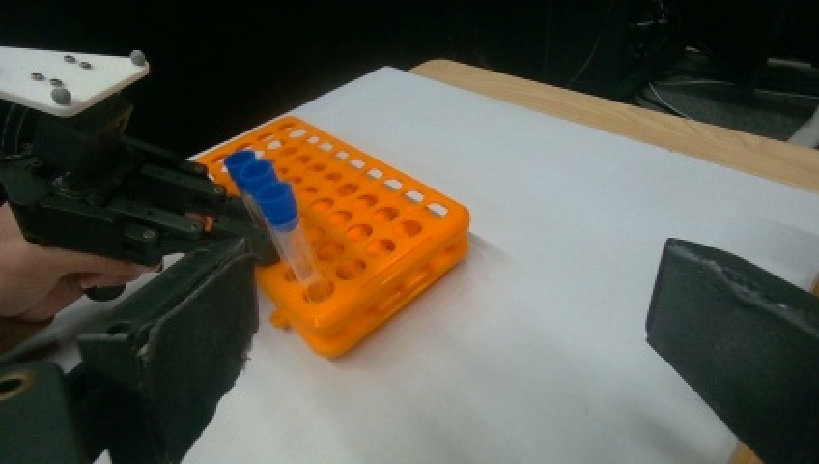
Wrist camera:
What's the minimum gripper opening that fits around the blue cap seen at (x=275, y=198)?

15 mm

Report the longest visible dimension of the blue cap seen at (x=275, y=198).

22 mm

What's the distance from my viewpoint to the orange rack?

265 mm

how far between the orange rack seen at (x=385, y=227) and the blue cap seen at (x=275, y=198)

88 mm

